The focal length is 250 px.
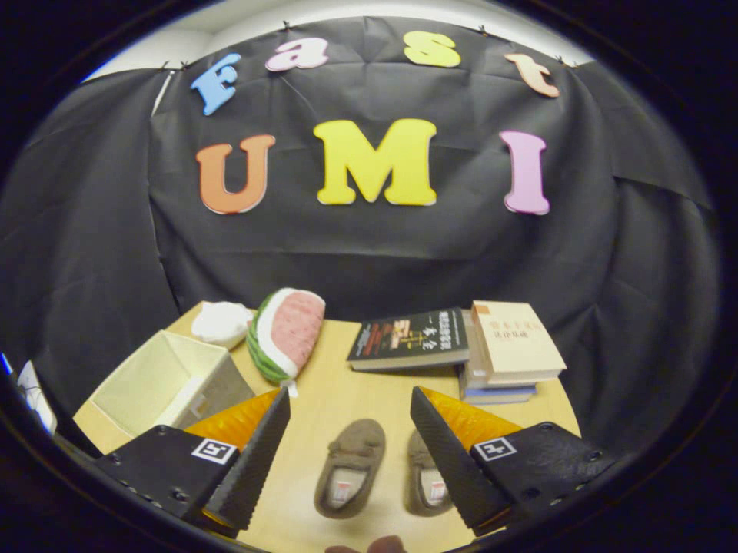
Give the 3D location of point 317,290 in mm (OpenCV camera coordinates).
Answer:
(-176, 55, 832)

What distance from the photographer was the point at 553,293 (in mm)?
712

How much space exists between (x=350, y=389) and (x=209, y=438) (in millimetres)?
442

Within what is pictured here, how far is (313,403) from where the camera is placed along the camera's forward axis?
0.415 meters

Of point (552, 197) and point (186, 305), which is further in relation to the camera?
point (186, 305)

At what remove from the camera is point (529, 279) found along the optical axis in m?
0.716

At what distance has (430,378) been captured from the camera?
494 millimetres

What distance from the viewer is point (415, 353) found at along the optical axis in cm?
46.4

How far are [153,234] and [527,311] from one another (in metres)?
1.387

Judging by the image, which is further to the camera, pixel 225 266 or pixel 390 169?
pixel 225 266

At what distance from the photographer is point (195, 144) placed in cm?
65.3

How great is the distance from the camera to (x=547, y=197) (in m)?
0.602

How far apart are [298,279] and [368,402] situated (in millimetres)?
538

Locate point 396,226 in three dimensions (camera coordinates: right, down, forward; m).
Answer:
(0.082, -0.171, 0.722)

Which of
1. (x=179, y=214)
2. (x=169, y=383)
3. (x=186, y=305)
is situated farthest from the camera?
(x=186, y=305)

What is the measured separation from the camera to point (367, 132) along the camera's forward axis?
62.0 centimetres

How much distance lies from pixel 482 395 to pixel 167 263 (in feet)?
4.105

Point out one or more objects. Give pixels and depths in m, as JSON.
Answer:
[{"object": "cream fabric storage box", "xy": [171, 381], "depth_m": 0.354}, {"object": "pale wooden worktop", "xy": [335, 384], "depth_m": 0.475}, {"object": "watermelon-slice cushion", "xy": [285, 334], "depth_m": 0.478}]
